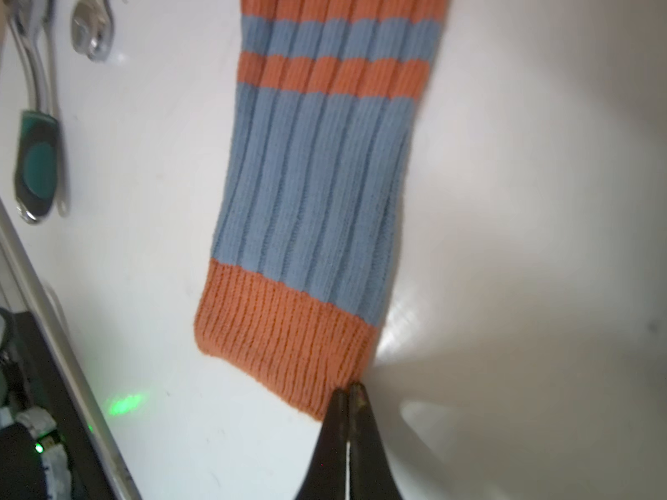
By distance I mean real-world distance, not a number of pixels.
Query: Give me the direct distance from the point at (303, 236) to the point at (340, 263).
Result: 1.5 cm
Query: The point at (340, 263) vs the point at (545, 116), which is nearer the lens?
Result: The point at (545, 116)
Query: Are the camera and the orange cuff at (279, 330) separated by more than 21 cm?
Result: Nope
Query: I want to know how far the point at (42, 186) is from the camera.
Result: 16.9 cm
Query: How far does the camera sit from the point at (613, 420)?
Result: 6.4 cm
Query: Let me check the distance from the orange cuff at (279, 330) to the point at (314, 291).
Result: 2.0 cm
